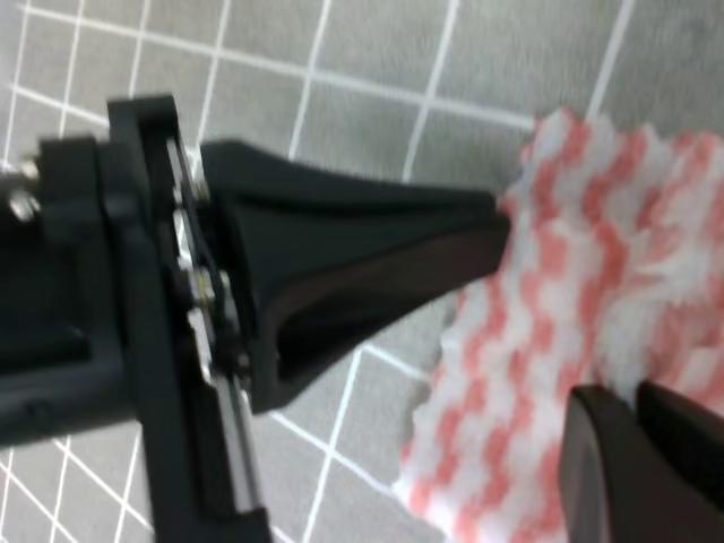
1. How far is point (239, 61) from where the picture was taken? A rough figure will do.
The camera sees point (239, 61) at a depth of 25 centimeters.
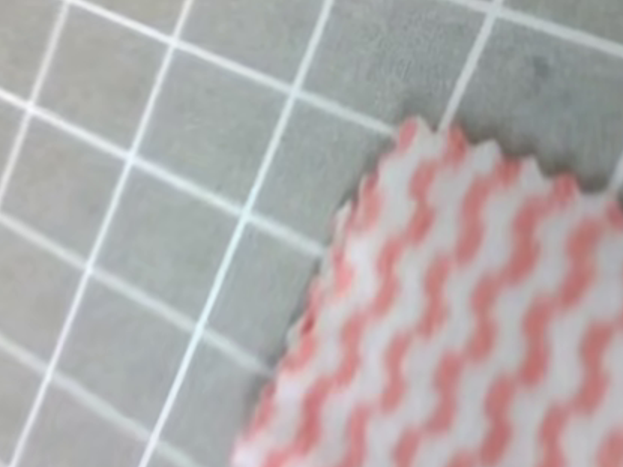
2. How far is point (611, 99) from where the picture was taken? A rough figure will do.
The camera sees point (611, 99) at a depth of 23 centimeters.
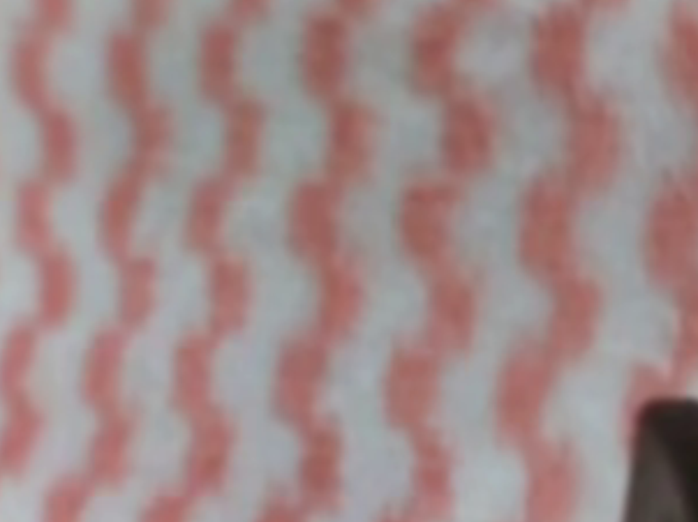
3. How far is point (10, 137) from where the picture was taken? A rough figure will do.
The camera sees point (10, 137) at a depth of 20 centimeters.
